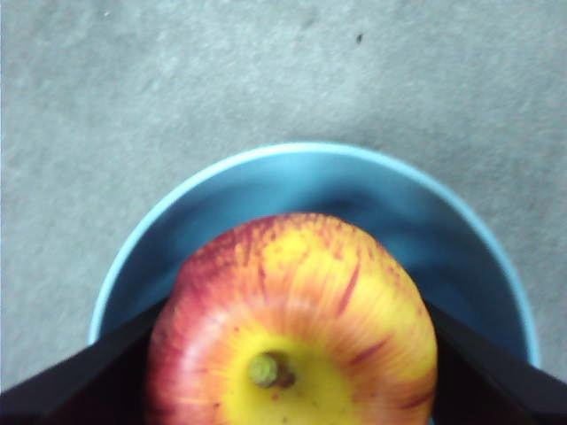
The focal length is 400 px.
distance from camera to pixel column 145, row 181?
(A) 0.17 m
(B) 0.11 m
(A) 0.17 m
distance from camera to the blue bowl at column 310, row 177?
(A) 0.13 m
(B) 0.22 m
(A) 0.13 m
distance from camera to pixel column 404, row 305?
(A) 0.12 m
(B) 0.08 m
(B) 0.08 m
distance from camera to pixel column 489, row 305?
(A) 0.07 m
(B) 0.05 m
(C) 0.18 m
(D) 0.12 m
(D) 0.12 m
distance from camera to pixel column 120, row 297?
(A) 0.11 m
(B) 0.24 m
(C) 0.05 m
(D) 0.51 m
(A) 0.11 m
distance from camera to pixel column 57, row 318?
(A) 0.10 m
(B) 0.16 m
(B) 0.16 m
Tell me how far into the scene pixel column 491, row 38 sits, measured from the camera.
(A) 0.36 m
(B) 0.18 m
(B) 0.18 m
